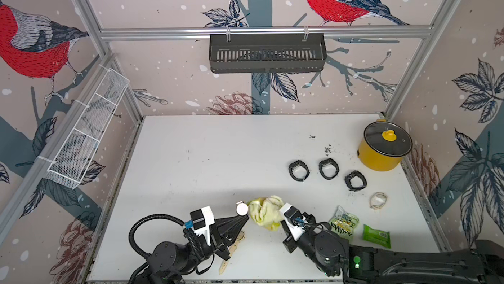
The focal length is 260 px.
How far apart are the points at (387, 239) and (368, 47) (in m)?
0.704
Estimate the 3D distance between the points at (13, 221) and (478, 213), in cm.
119.0
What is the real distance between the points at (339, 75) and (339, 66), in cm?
4.8
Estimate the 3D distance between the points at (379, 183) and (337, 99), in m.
0.423
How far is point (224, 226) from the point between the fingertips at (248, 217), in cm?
6.2
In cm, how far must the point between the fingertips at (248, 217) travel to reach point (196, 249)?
14.2
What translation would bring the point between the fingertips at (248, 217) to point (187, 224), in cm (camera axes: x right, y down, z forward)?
-13.1, -0.8, -8.3
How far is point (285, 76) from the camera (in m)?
1.129
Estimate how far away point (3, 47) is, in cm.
61.7
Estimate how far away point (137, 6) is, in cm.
90.0
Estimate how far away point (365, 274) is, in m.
0.557
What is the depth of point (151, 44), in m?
1.001
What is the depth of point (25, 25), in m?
0.678
